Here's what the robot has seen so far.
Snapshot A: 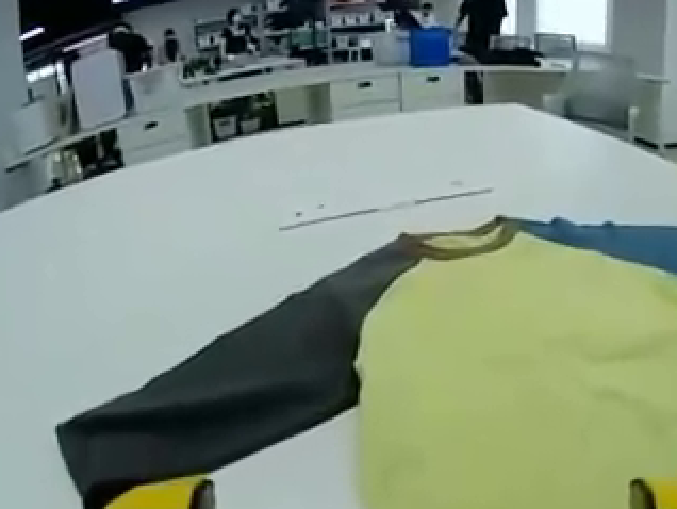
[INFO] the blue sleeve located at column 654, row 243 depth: 423mm
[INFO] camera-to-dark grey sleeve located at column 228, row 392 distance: 304mm
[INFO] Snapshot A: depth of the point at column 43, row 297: 505mm
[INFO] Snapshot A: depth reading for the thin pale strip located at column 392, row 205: 584mm
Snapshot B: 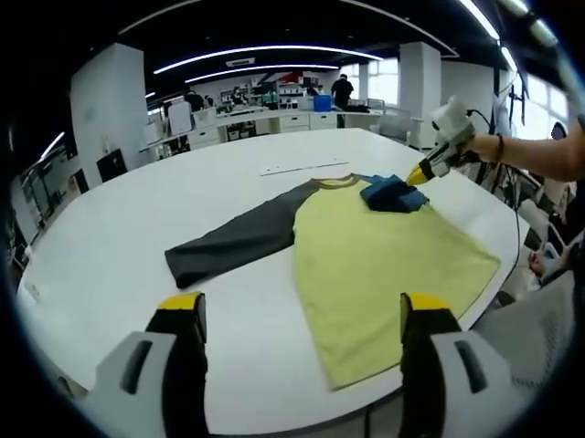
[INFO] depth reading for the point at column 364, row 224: 344mm
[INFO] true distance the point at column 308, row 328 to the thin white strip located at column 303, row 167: 490mm
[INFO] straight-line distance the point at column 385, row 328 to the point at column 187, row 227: 403mm
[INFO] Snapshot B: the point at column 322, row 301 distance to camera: 226mm
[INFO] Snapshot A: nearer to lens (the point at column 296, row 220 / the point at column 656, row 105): the point at column 296, row 220
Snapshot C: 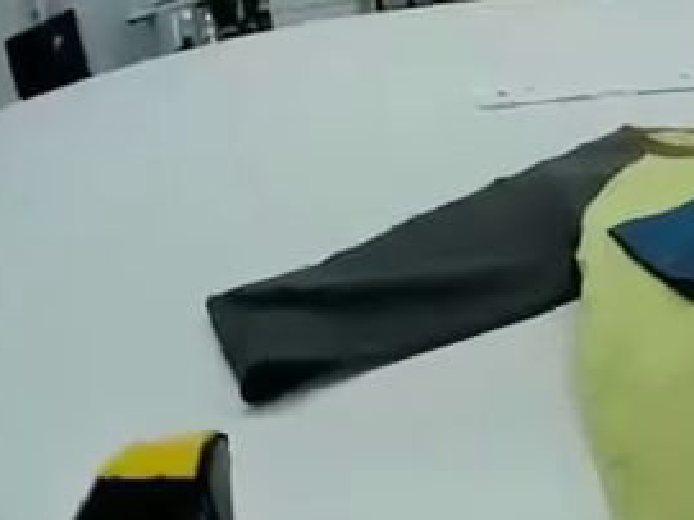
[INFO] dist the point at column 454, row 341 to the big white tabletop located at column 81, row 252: 387mm
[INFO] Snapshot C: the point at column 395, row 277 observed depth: 342mm
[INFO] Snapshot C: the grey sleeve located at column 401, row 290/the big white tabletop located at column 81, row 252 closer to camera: the grey sleeve
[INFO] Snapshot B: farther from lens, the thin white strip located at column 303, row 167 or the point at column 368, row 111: the point at column 368, row 111
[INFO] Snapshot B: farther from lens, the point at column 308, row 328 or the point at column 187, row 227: the point at column 187, row 227
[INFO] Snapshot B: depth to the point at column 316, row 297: 232mm
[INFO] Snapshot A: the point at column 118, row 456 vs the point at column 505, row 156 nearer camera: the point at column 118, row 456
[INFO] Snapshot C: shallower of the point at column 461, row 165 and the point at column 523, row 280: the point at column 523, row 280
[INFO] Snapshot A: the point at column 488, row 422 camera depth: 254mm
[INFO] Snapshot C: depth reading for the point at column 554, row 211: 365mm
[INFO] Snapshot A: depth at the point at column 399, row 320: 351mm
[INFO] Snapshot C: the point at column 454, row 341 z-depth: 302mm
